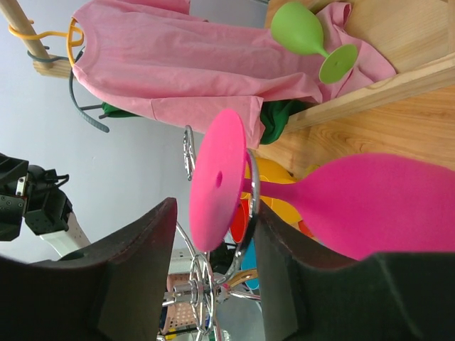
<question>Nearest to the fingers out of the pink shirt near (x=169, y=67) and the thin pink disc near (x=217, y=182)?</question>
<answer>The thin pink disc is nearer.</answer>
